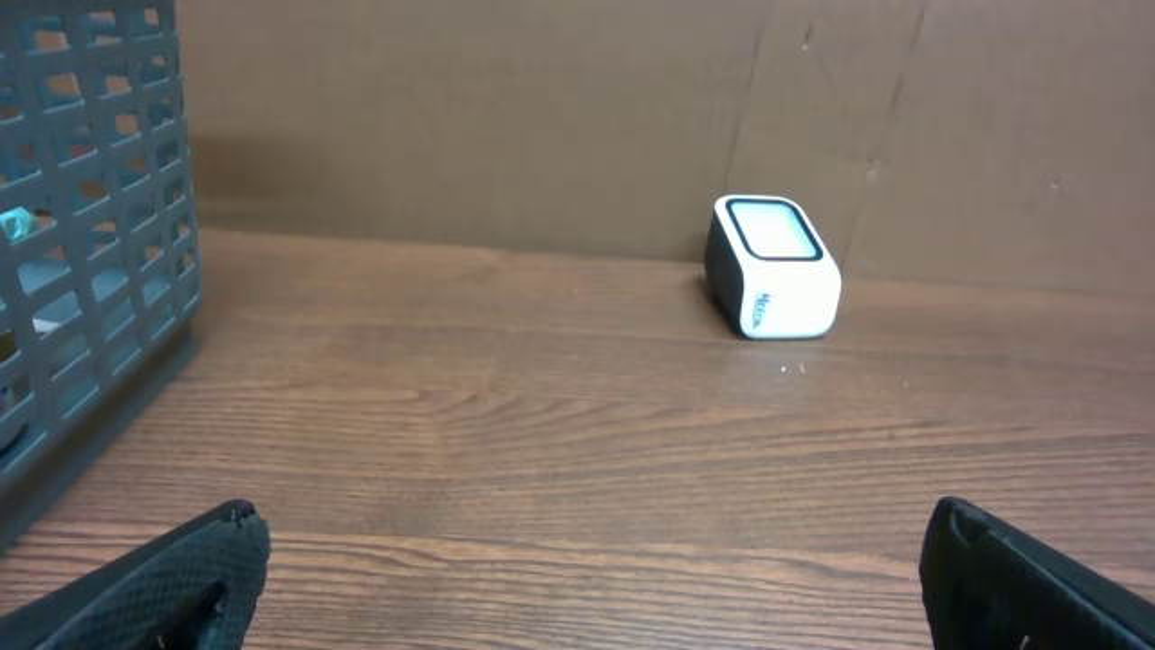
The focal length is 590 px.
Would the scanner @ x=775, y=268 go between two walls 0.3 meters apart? yes
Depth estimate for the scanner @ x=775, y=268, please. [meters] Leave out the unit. 0.477
